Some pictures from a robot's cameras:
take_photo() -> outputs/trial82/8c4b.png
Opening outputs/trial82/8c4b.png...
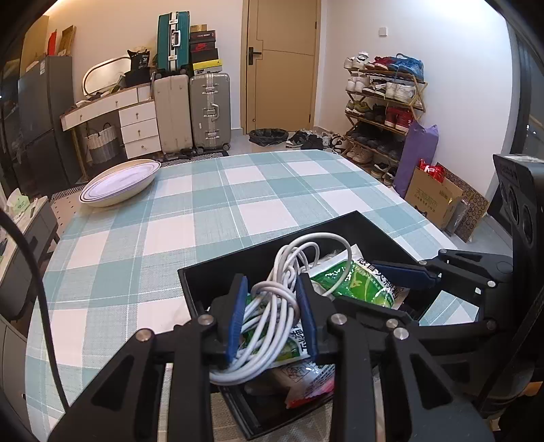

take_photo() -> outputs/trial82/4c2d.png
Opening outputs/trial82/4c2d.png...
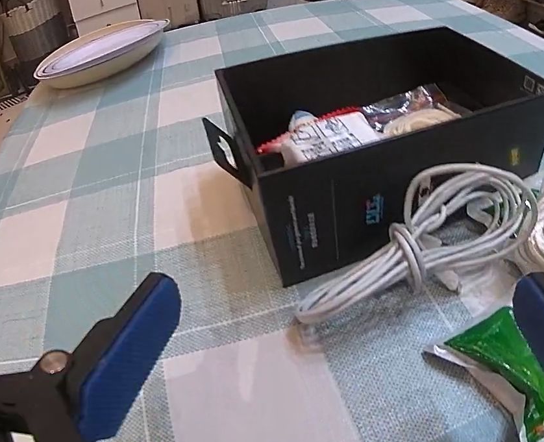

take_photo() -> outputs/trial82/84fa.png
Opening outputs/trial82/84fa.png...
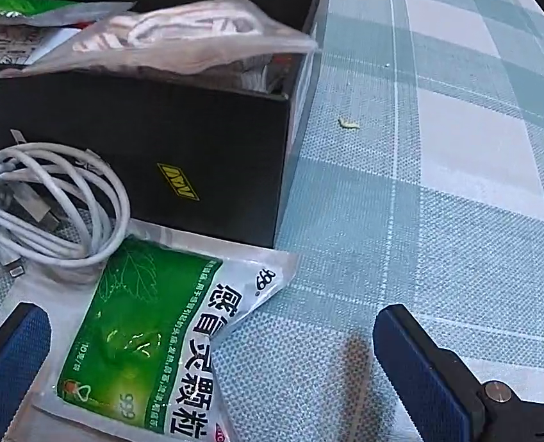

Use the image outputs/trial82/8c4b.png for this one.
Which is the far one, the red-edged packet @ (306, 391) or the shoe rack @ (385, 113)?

The shoe rack

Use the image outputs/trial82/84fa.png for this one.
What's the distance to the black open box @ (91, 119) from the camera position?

10 centimetres

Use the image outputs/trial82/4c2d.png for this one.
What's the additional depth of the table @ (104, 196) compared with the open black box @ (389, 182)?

11 centimetres

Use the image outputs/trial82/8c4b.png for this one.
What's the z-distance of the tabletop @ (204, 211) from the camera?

32 centimetres

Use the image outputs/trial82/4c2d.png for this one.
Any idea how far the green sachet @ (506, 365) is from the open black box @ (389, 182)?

10 centimetres

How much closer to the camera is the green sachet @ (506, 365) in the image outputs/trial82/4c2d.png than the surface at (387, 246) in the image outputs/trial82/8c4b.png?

3 centimetres

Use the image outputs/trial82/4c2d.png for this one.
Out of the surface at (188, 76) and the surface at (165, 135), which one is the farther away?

The surface at (188, 76)

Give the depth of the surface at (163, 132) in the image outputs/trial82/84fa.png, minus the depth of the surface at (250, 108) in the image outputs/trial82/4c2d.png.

-16 centimetres

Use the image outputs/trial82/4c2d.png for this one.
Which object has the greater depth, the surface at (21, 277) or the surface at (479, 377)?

The surface at (21, 277)

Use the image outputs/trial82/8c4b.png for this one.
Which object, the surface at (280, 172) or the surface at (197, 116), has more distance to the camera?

The surface at (197, 116)

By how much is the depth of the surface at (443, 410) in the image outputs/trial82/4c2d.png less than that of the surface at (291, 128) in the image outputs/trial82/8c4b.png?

228 centimetres

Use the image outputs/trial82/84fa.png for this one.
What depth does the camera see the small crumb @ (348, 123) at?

19 centimetres

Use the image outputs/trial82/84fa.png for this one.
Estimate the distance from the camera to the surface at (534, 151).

19 centimetres

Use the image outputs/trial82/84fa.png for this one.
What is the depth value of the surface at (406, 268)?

15 centimetres

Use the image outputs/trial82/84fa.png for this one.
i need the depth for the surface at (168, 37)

9 centimetres

